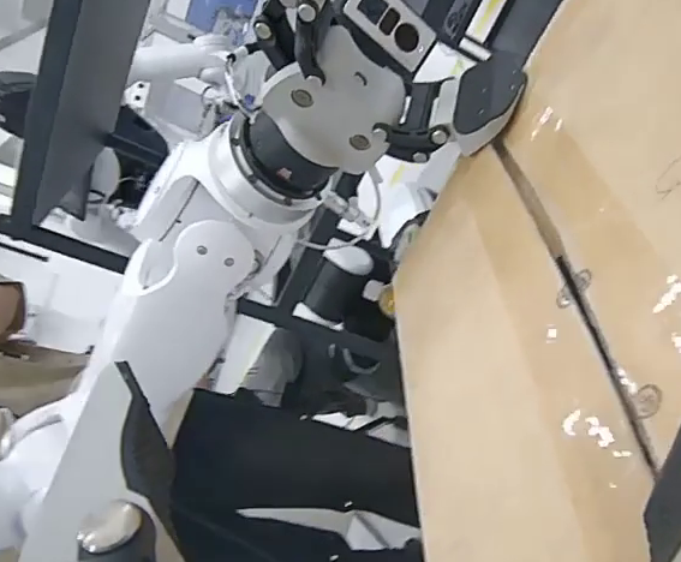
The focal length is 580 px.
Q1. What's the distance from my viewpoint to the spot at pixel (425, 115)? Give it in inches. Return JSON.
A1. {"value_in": 12.8}

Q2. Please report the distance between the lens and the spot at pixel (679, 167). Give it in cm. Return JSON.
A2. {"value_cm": 16.9}

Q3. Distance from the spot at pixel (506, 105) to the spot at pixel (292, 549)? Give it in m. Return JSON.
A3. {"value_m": 0.639}

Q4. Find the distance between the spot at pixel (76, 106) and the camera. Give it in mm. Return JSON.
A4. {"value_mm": 709}

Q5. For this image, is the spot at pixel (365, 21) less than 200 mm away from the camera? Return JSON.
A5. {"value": false}

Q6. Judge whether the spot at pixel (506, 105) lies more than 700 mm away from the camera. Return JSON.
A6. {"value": false}

